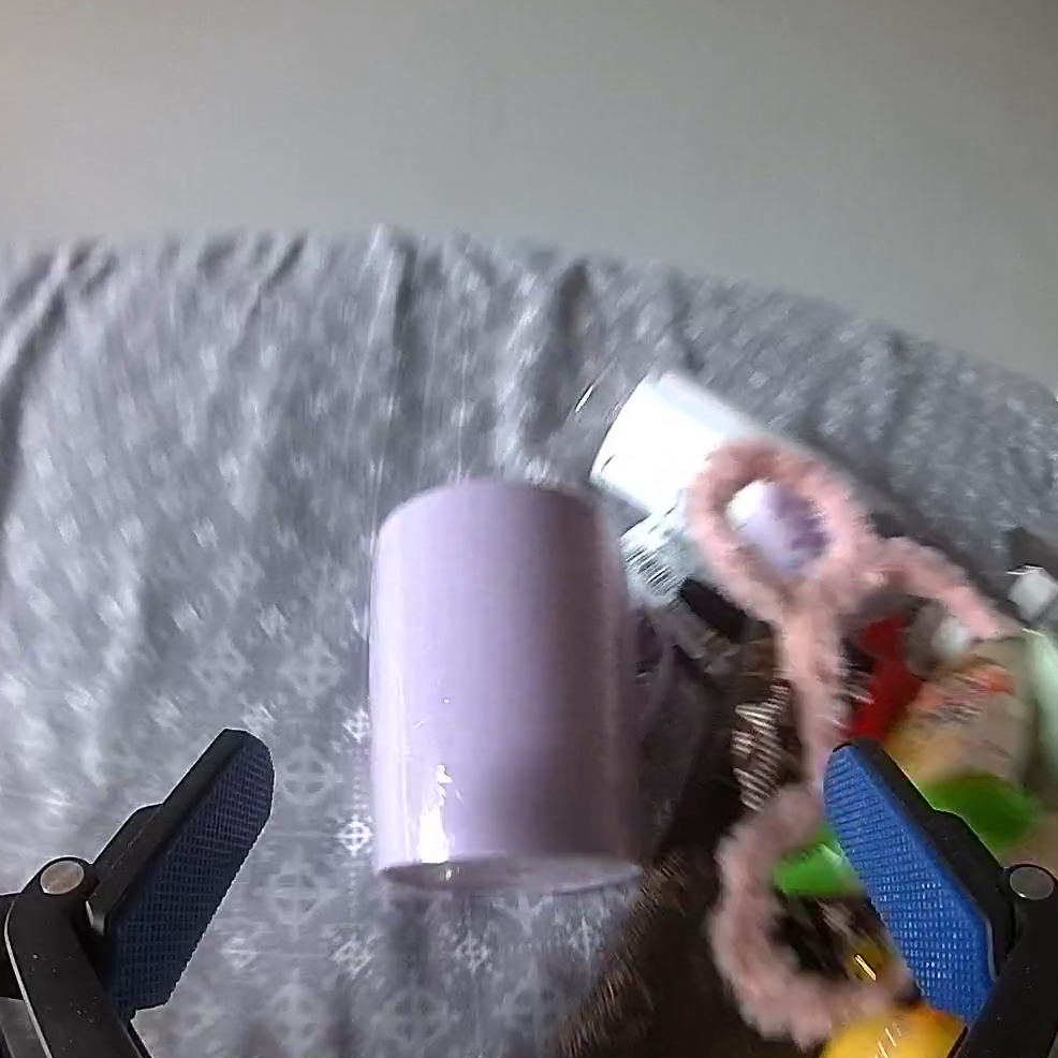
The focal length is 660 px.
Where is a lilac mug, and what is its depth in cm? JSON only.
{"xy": [502, 679], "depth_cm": 16.4}
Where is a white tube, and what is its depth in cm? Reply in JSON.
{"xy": [670, 438], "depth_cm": 25.6}
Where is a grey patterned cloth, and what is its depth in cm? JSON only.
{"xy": [59, 518], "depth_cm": 24.8}
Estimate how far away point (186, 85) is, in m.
0.653
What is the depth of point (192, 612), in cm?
23.3
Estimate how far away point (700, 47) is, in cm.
73.3
